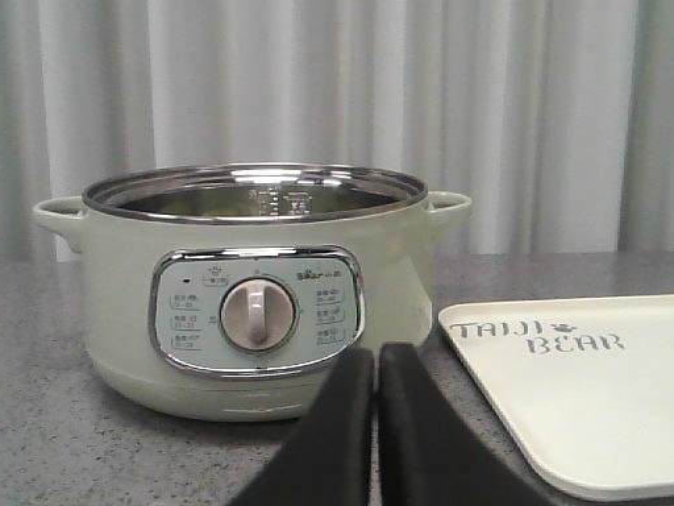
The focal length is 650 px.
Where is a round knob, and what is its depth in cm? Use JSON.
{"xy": [258, 309], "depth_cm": 34.2}
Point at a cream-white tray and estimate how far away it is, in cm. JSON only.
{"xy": [665, 394], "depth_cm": 43.7}
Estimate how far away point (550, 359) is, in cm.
49.0
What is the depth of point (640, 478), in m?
0.345
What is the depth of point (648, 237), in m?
0.852
